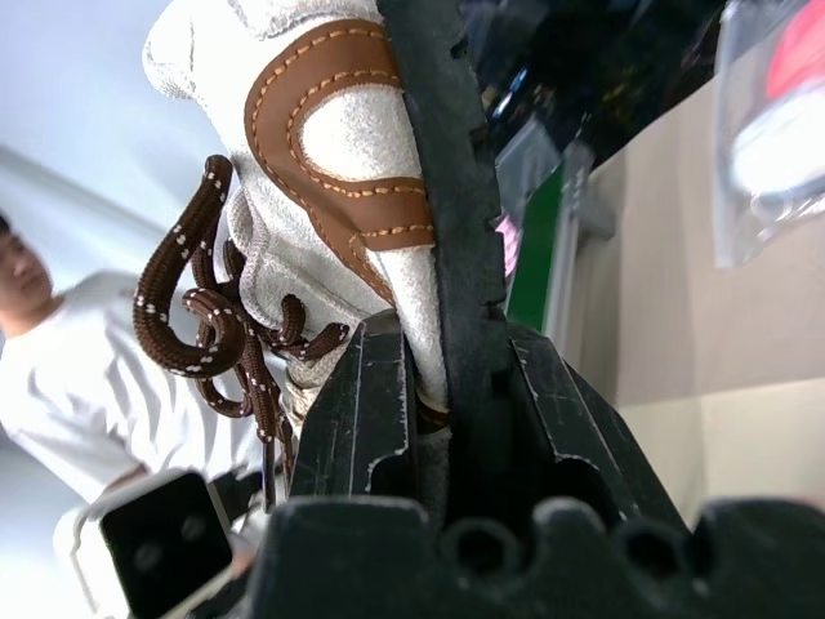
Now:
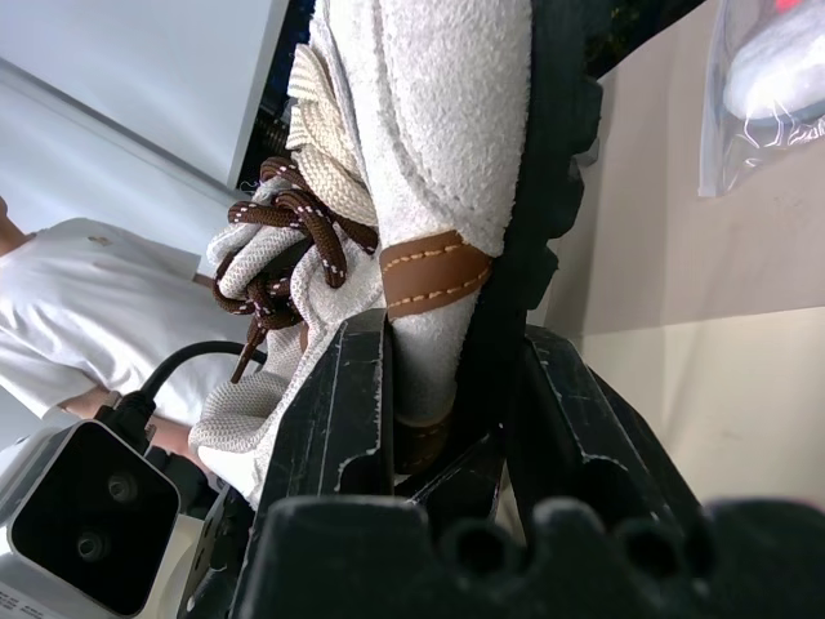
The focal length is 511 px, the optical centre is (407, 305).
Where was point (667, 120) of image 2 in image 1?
[679, 196]
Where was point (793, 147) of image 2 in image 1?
[803, 219]
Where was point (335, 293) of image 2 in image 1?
hidden
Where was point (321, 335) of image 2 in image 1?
hidden
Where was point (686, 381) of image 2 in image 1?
[721, 453]
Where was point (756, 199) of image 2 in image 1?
[772, 270]
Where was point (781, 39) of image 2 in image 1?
[776, 123]
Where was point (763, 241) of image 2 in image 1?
[784, 311]
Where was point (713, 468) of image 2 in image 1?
hidden
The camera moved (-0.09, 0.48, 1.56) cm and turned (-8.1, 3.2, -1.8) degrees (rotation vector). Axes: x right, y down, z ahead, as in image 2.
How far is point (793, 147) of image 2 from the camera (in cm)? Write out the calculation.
Same point in image 1: (803, 219)
Lens distortion: small
Without the rotation = (803, 219) rotated by (8.1, -3.2, 1.8) degrees = (774, 160)
Shift in x = 774 - 793 = -19 px
Pixels from centre = 774 - 407 = 367 px
Depth = (focal length * move right - pixels from centre * move ahead) / shift = (511 * (-0.09) - 367 * 1.56) / (-19) = (-45.99 - 572.52) / (-19) = -618.51 / (-19) = 32.6 cm
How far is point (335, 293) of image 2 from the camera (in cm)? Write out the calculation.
Same point in image 1: hidden, so can't triangulate
Estimated depth ≈ 11.4 cm
